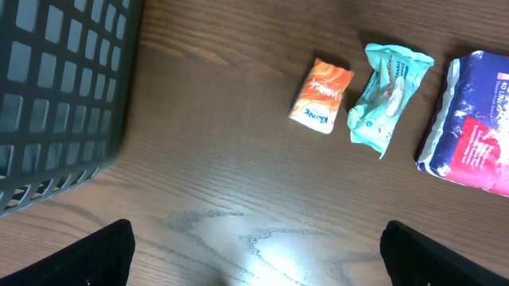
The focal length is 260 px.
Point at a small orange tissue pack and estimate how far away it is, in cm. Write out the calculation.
Location: (322, 94)
Opposite edges: (308, 127), (332, 64)
Size in pixels = √((332 - 308)² + (127 - 64)²) = 67 px
Physical size ≈ 7.4 cm
Depth = focal length × physical size / size in pixels = 260 × 7.4 / 67 = 28.7 cm
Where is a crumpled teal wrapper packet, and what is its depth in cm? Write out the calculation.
Location: (389, 94)
Opposite edges: (352, 142), (404, 47)
Size in pixels = √((404 - 352)² + (142 - 47)²) = 108 px
Physical size ≈ 11.8 cm
Depth = focal length × physical size / size in pixels = 260 × 11.8 / 108 = 28.4 cm
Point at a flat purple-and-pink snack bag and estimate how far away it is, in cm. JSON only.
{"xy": [469, 122], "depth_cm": 24.9}
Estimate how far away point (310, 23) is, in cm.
31.9
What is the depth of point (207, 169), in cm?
33.4
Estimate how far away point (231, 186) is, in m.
0.332
